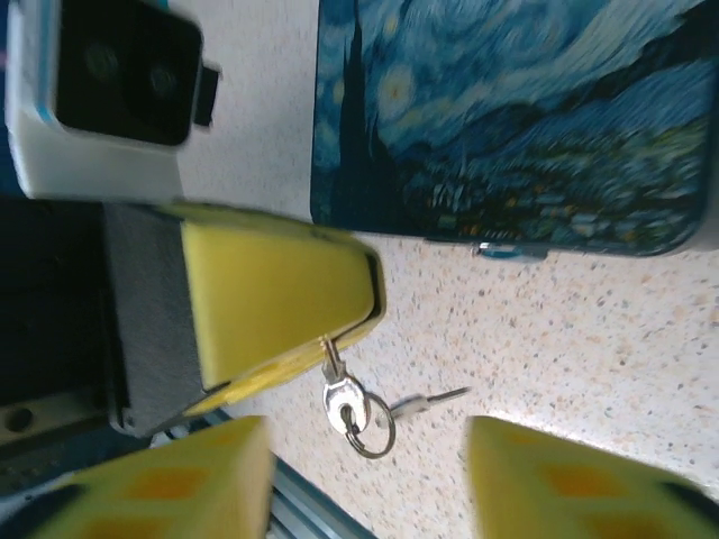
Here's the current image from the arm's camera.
Point [278, 454] closer than point [337, 100]? Write 1 for yes and 0 for no.
0

What's the camera depth reading for point [438, 465]? I need it in mm.
271 mm

depth of point [475, 234]
I need it in mm.
159 mm

